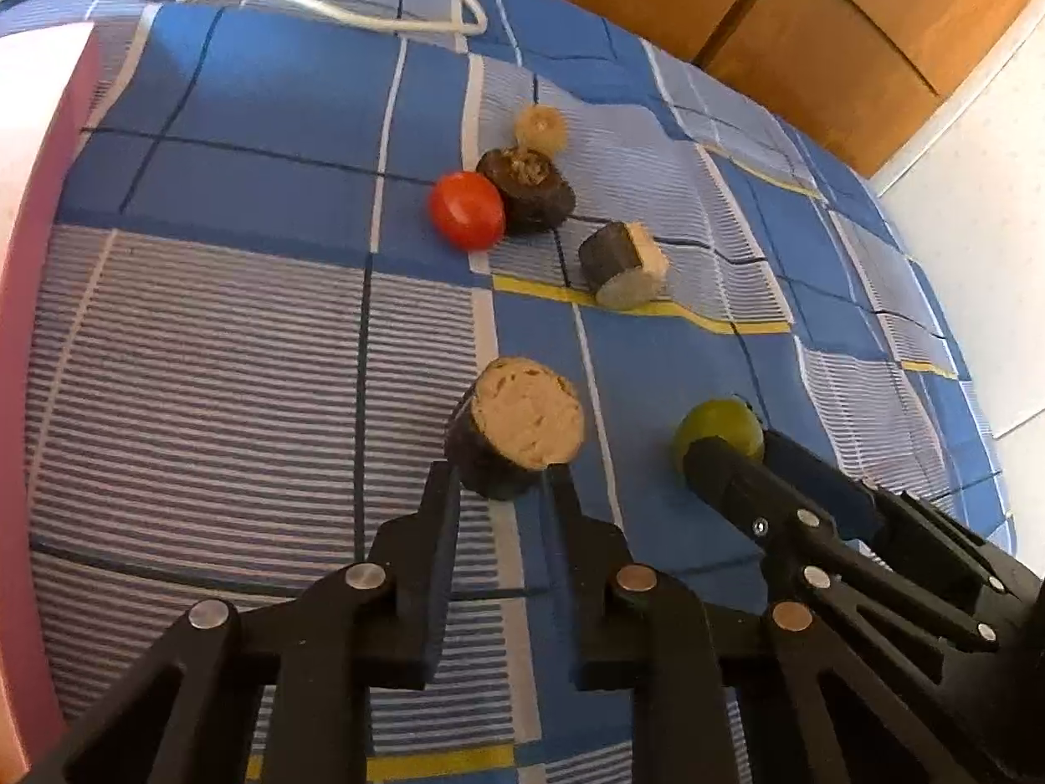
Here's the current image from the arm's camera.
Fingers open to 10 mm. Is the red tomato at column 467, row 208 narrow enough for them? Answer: No.
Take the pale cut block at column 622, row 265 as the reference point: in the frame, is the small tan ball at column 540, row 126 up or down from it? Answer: Up.
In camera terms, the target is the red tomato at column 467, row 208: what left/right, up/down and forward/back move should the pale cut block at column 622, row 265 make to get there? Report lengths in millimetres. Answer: 57 mm to the left / 19 mm up / 6 mm back.
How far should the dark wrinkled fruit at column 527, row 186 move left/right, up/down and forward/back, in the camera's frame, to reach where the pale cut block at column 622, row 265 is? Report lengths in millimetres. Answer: 34 mm to the right / 33 mm down / 9 mm back.
